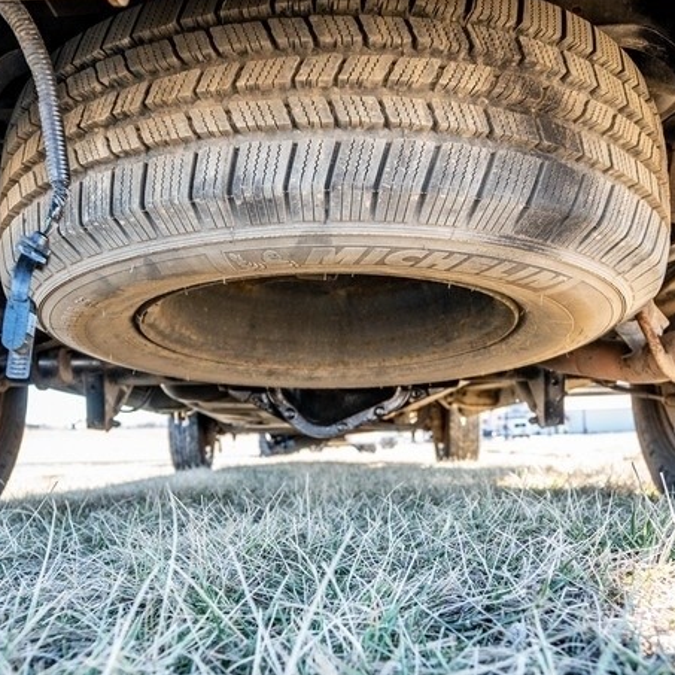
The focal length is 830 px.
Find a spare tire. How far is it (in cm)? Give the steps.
Location: (343, 187)
Edge pixels: (0, 197), (663, 178)
Size in the image = √((663 - 0)² + (197 - 178)²) = 663 px
True size ≈ 86.0 cm
Distance from the camera = focal length × true size / size in the image = 830 × 86.0 / 663 = 107.7 cm
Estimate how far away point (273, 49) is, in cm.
101.2
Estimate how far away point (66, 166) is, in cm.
108.5
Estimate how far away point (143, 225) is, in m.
1.083
